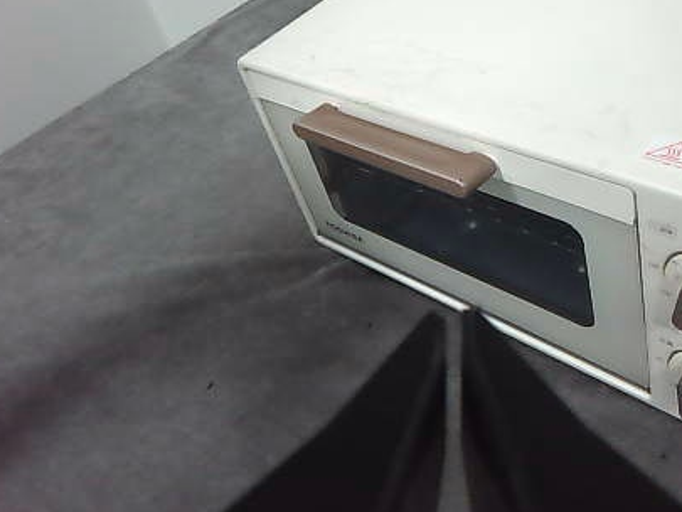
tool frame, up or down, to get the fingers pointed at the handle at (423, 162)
down
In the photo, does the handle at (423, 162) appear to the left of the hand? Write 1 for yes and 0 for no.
1
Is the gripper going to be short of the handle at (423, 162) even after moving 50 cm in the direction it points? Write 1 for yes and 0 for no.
0
